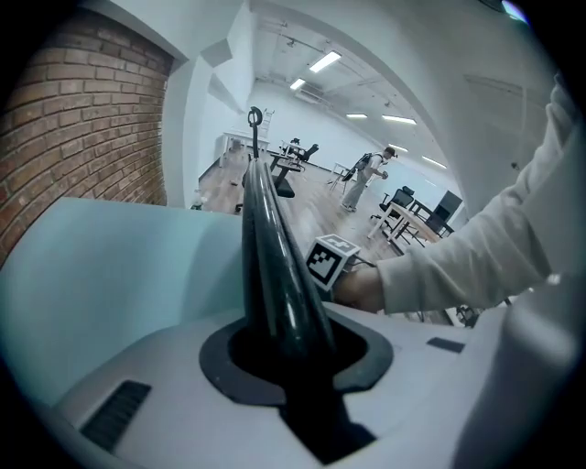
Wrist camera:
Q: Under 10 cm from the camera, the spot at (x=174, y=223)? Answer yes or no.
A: no
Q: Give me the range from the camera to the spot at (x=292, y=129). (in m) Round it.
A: 5.59 m
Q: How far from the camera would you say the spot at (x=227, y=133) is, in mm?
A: 2347 mm
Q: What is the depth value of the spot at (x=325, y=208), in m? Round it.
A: 2.79 m
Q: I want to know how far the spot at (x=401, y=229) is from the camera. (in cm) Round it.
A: 261 cm
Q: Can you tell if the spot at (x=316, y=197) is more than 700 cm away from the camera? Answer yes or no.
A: no
